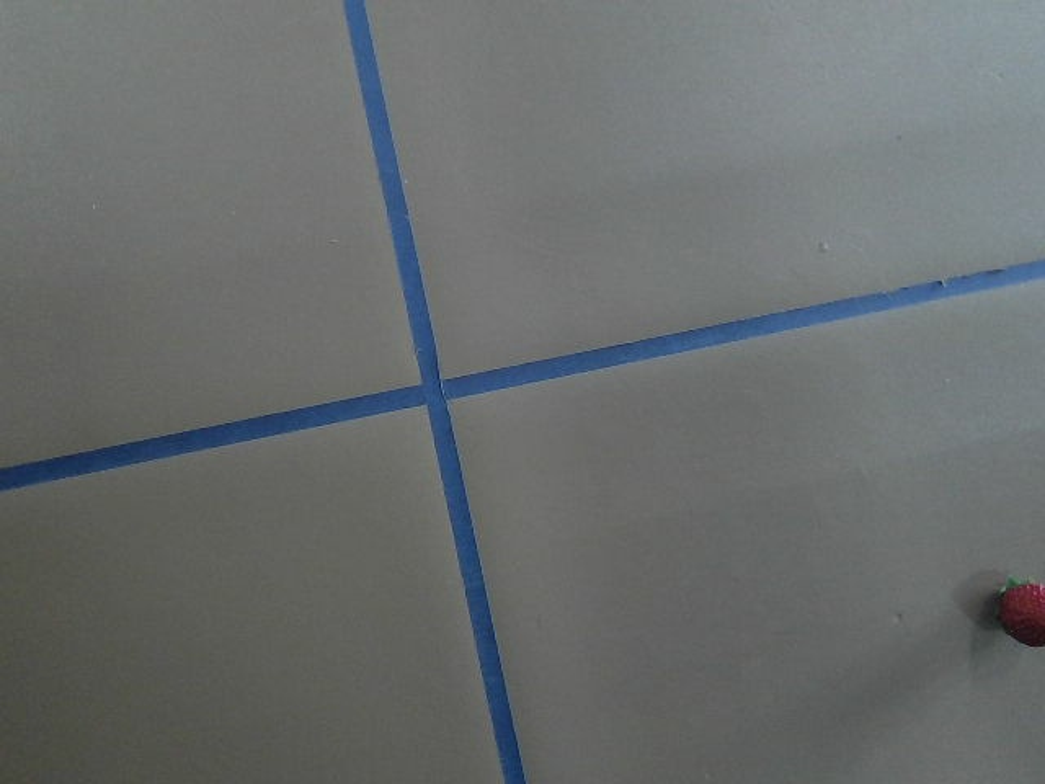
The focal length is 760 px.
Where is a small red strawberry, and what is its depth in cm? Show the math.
Position in the image: (1021, 608)
Opposite edges: (1022, 582), (1022, 642)
Size in pixels = 642 - 582 = 60 px
Real size ≈ 2.9 cm
Distance = focal length * real size / size in pixels = 760 * 2.9 / 60 = 36.7 cm
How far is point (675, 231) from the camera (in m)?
0.37
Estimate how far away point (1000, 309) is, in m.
0.39
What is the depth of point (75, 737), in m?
0.34
